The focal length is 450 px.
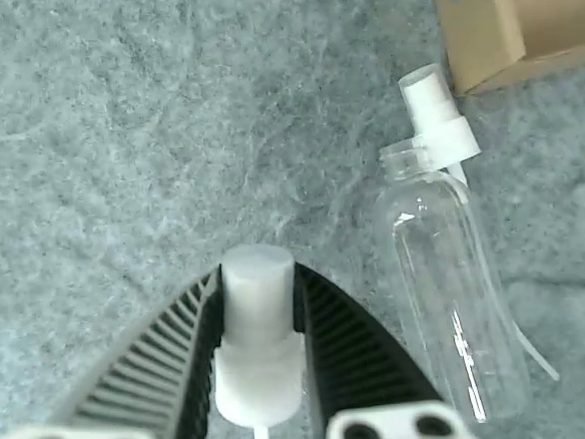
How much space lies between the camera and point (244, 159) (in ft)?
0.664

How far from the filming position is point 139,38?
0.205 m

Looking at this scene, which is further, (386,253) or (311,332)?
(386,253)

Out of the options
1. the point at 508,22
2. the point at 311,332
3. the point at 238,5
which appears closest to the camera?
the point at 311,332

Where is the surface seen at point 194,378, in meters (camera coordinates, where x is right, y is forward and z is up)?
(-0.019, 0.089, -0.032)

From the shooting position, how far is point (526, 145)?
19.0 centimetres

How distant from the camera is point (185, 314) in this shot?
0.108 m

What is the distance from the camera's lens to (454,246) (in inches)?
7.61

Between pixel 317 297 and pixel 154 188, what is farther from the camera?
pixel 154 188

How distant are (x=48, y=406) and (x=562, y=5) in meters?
0.297

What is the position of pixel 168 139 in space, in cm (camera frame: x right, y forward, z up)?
(-5.7, 20.7, 3.6)

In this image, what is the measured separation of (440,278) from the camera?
7.67 inches

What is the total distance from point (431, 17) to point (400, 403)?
165 millimetres

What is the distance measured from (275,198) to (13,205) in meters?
0.129

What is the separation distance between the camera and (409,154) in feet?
0.624

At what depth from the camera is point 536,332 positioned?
195 mm

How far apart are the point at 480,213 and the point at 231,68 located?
0.124 metres

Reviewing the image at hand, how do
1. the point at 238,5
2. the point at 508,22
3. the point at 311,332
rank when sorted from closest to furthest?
1. the point at 311,332
2. the point at 508,22
3. the point at 238,5

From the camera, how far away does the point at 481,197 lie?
0.631 feet

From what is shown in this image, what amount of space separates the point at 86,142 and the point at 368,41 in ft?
0.442

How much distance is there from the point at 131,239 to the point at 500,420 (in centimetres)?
18.5

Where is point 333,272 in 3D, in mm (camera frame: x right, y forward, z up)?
(18, 200, -23)

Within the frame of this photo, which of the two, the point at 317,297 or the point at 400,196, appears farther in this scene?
the point at 400,196
